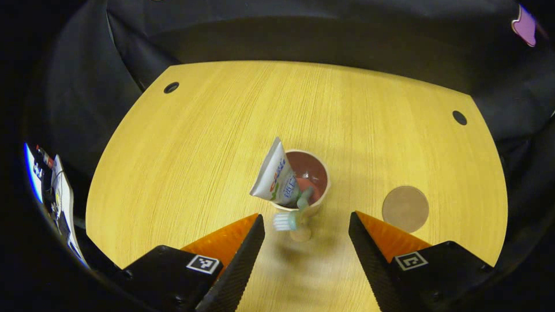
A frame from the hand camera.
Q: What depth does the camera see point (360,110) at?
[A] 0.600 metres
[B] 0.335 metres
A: B
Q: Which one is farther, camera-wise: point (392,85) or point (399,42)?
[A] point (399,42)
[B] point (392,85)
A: B
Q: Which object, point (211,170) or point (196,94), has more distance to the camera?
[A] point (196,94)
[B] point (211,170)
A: A
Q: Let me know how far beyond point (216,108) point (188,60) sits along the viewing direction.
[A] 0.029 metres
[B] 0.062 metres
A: B
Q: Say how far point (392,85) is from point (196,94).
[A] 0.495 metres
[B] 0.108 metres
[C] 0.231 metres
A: A
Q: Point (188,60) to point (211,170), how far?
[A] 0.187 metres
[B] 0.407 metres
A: B
